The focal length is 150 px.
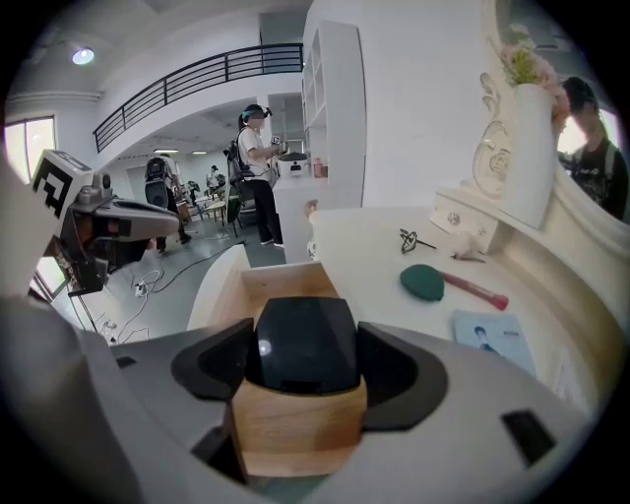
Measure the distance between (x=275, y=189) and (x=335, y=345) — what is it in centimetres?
93.5

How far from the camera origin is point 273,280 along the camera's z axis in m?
0.32

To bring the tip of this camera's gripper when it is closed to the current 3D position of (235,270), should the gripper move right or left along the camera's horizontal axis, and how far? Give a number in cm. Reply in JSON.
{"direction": "left", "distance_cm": 14.0}

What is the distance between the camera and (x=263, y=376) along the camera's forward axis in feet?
0.26

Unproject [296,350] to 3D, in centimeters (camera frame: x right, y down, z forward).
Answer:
(-0.8, 7.0, 9.3)

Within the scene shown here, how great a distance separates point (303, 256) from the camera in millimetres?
1161

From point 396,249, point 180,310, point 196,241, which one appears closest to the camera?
point 396,249

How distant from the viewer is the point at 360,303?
147mm

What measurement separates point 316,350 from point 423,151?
665 mm

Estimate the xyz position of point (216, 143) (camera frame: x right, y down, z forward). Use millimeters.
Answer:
(-2609, -3096, 3285)

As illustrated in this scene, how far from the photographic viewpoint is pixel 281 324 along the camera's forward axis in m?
0.10

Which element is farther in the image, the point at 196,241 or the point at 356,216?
the point at 196,241

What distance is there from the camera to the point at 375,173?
75.7cm

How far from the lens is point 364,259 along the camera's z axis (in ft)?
0.69

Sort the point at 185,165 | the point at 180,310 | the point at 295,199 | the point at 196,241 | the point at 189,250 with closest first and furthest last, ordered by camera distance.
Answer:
the point at 295,199, the point at 180,310, the point at 189,250, the point at 196,241, the point at 185,165

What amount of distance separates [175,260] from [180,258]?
0.08m

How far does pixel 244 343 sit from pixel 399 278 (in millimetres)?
183

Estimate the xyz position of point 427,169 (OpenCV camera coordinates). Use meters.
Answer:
(0.423, -0.288, 0.400)

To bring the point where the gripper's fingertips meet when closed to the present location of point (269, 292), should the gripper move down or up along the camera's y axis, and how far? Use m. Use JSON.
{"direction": "down", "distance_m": 0.043}

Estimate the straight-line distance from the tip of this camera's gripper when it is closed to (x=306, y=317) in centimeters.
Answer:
0.7

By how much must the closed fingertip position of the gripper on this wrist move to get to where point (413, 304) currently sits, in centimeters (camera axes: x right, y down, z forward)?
(12.1, 0.4, 2.8)

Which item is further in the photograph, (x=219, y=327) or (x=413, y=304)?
(x=413, y=304)

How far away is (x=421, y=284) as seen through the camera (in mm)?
145

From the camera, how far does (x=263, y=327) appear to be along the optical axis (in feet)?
0.34

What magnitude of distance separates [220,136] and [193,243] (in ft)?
11.08

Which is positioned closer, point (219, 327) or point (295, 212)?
point (219, 327)

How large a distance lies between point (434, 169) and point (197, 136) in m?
5.41
